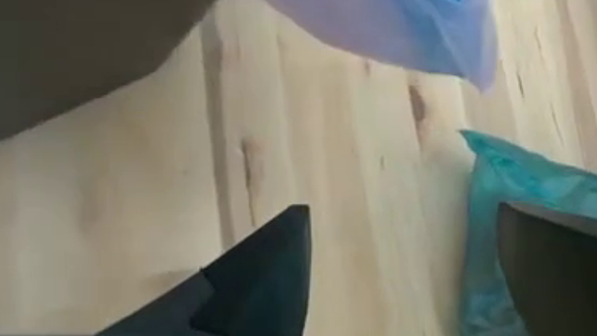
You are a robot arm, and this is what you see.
- the teal bag at (538, 177) separation from fingertips: 21.7 cm
